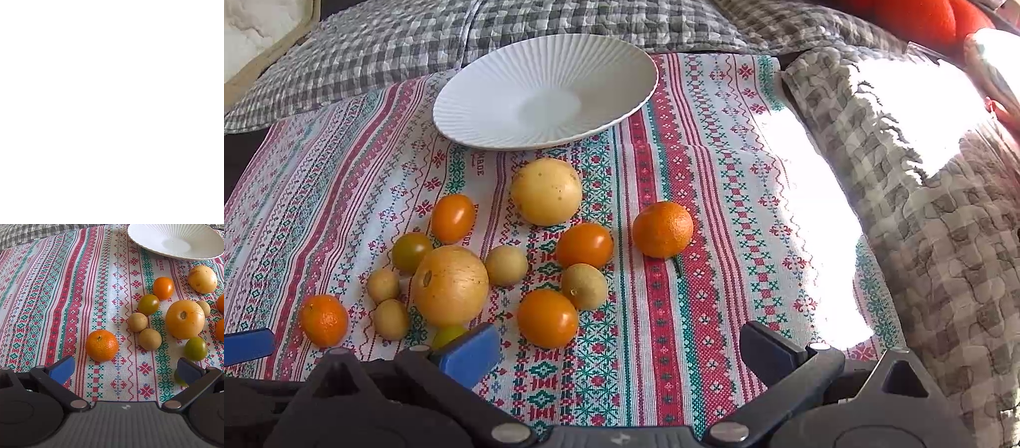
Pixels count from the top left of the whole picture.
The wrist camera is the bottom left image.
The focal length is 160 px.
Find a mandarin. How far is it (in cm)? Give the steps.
Location: (102, 345)
Opposite edges: (85, 349), (117, 341)
Size in the image = sqrt((117 - 85)^2 + (349 - 341)^2) = 33 px
Real size ≈ 3.7 cm
Depth = focal length * real size / size in the image = 160 * 3.7 / 33 = 17.9 cm
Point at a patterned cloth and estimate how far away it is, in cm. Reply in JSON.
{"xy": [67, 303], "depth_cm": 24.6}
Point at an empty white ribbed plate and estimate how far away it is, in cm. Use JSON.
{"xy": [176, 236], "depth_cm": 33.1}
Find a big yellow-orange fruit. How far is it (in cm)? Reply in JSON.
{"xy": [185, 319], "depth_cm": 17.8}
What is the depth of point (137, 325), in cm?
19.8
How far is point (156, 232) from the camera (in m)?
0.328
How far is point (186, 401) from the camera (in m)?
0.061
